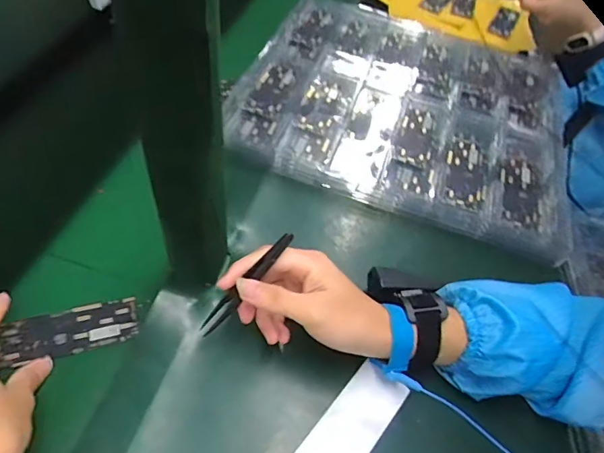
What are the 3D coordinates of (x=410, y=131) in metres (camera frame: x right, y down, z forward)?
(0.144, -0.127, 0.609)

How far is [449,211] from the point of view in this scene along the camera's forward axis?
0.515 m

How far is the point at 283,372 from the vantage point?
40.5 cm

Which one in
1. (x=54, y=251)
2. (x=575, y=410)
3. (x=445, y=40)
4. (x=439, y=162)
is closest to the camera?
(x=575, y=410)

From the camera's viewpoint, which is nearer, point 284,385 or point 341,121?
point 284,385

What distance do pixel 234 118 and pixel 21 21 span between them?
0.429 m

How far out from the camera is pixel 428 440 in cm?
38.8

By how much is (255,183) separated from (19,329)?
273 mm

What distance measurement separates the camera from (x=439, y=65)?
0.718 m

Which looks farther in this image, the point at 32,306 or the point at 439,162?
the point at 439,162

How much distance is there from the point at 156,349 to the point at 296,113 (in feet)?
1.124

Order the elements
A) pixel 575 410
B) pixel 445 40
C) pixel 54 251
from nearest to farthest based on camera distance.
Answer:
pixel 575 410, pixel 54 251, pixel 445 40

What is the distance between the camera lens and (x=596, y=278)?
0.688m

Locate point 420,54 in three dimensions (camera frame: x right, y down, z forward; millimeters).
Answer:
(190, -277, 733)

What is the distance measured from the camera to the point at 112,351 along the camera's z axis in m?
0.401

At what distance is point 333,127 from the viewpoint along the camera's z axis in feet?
1.927

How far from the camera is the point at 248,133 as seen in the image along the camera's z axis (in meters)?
0.567

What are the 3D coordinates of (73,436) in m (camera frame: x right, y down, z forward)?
(-0.177, 0.163, 0.353)

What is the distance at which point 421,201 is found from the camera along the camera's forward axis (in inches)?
20.94

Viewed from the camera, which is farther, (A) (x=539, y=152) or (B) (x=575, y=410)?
(A) (x=539, y=152)

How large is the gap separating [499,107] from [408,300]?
406 millimetres

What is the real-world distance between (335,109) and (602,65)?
0.570 meters

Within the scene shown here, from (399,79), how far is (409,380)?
0.437m
